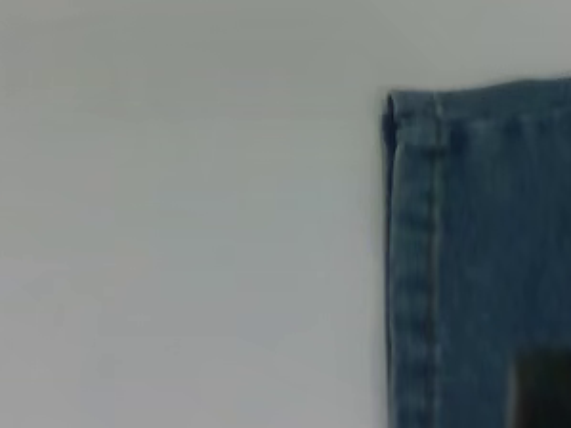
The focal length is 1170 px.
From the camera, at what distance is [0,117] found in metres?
0.45

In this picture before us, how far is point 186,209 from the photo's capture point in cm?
44.0

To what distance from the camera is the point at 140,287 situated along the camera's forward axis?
1.407ft

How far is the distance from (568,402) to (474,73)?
367 mm

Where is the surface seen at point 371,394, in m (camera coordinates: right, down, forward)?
(0.031, 0.065, 0.419)

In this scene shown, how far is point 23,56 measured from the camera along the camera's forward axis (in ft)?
1.51

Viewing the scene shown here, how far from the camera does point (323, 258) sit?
436 millimetres

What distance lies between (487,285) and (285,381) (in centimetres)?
8.2

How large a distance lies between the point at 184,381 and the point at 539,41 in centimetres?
19.9

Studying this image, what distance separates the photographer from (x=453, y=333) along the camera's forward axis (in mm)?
423

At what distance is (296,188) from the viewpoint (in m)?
0.45

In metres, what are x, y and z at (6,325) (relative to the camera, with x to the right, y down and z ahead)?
(-0.097, 0.039, 0.422)

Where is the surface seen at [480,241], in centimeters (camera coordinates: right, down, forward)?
(7.3, 1.1, 43.6)

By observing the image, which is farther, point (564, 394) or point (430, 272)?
point (430, 272)

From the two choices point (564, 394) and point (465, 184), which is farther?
point (465, 184)

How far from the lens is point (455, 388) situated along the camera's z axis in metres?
0.42

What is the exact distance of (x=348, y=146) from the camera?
453 mm

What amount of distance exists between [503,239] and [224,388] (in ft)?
0.38

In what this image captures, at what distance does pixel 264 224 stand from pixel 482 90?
10.3 centimetres

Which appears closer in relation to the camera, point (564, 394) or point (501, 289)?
point (564, 394)

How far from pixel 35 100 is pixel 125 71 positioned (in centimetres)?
3.5
